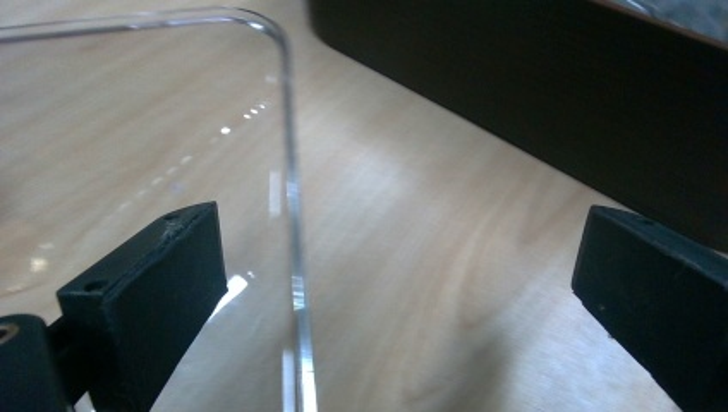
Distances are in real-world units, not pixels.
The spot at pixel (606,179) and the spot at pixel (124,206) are 18.2 centimetres apart.
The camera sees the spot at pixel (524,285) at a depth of 12.5 centimetres.
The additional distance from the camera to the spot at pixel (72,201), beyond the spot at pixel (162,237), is 7.8 centimetres.
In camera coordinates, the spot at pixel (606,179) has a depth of 13.5 centimetres.
